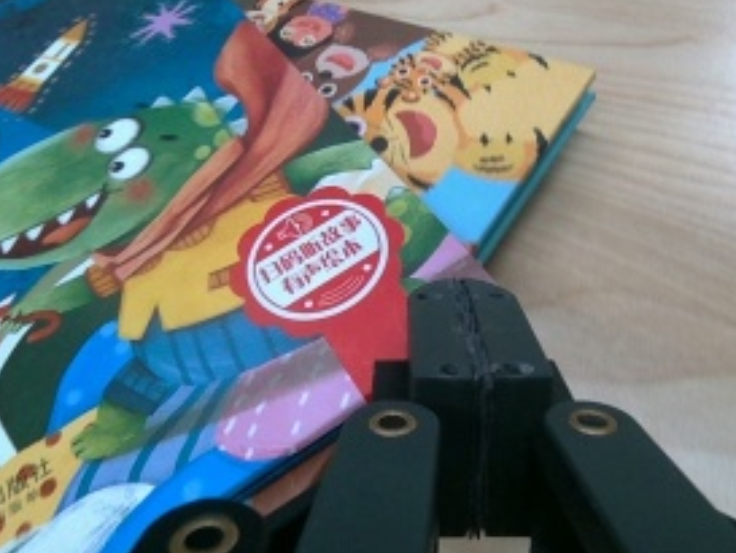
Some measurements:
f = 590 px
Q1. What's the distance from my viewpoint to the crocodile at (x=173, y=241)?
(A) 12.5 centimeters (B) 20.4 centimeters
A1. A

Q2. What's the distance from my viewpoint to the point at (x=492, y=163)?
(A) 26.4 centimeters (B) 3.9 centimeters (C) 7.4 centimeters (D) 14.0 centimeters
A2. D

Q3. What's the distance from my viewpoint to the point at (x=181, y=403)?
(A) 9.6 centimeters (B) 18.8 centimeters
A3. A

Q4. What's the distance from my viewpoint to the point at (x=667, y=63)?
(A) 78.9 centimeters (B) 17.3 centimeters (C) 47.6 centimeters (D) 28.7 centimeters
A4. B

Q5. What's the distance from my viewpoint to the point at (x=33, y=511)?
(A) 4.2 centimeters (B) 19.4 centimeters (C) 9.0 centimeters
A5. C

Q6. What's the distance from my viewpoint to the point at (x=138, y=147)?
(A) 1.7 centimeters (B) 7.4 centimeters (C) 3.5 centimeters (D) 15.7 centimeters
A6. D

